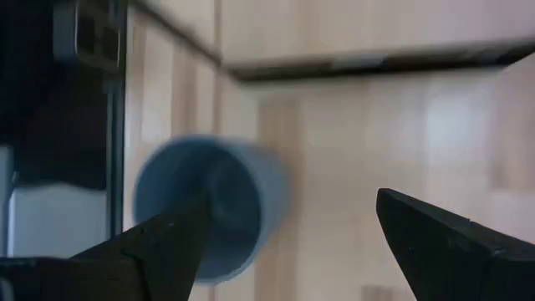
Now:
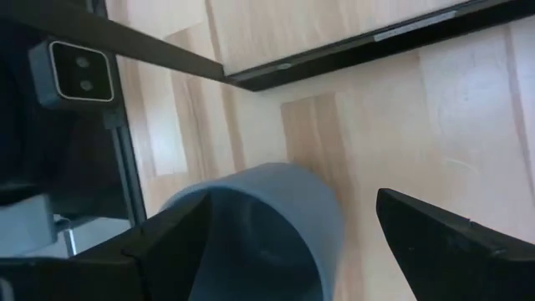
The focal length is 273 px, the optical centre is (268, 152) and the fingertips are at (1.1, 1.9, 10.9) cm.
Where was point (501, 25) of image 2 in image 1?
[425, 73]
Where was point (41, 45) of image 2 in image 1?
[68, 4]
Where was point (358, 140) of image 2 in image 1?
[311, 137]
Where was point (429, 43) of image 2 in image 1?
[376, 76]
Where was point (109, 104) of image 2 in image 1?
[112, 69]
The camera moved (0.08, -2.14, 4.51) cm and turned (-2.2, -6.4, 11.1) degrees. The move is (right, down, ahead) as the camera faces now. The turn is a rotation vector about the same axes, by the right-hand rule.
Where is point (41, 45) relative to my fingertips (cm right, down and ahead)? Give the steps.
In image 1: (68, 4)
Lens distortion: small
Corrected for the turn = (68, 4) rotated by (2.2, 6.4, -11.1) degrees = (85, 39)
Parallax in x = 85 - 41 = 44 px
Pixels from centre = 85 - 268 = -183 px
Depth = (focal length × move right - pixels from centre × move ahead) / parallax = (273 × 0.08 - (-183) × 4.51) / 44 = (21.84 - (-825.33)) / 44 = 847.17 / 44 = 19.3 cm
Right of the camera ≈ -16.3 cm
Down from the camera ≈ -7.6 cm
Offset = (right, down, depth) - fingertips = (-16.3, -7.6, 19.3) - (1.1, 1.9, 10.9) = (-17.4, -9.5, 8.4) cm
Would closing now pinch that exact spot? no
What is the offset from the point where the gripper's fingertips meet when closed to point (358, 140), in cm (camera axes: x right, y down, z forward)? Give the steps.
In image 1: (311, 137)
Lens distortion: small
Corrected for the turn = (311, 137) rotated by (2.2, 6.4, -11.1) degrees = (338, 115)
Parallax in y = 115 - 140 = -25 px
Pixels from centre = 115 - 152 = -37 px
Depth = (focal length × move down - pixels from centre × move ahead) / parallax = (273 × (-2.14) - (-37) × 4.51) / (-25) = (-584.22 - (-166.87)) / (-25) = -417.35 / (-25) = 16.7 cm
Right of the camera = (x - centre x) × depth / focal length = (358 - 268) × 16.7 / 273 = 5.5 cm
Down from the camera = (y - centre y) × depth / focal length = (140 - 152) × 16.7 / 273 = -0.7 cm
Offset = (right, down, depth) - fingertips = (5.5, -0.7, 16.7) - (1.1, 1.9, 10.9) = (4.4, -2.6, 5.8) cm
Would closing now pinch that exact spot? no
